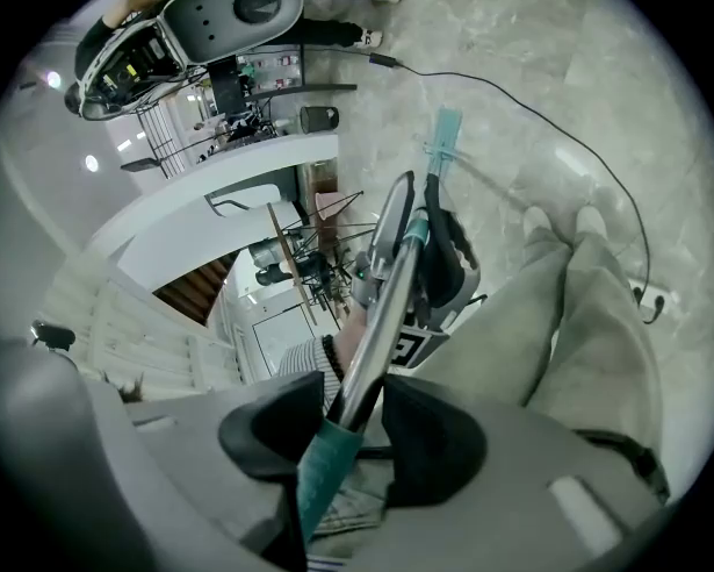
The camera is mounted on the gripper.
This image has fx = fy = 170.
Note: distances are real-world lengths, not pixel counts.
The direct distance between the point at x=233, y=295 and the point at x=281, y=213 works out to 3.58 m.
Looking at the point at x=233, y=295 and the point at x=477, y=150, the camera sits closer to the point at x=477, y=150.
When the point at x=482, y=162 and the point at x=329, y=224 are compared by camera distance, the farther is the point at x=329, y=224.
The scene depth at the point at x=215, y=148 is 1.70 m.
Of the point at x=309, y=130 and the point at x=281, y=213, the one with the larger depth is the point at x=281, y=213.
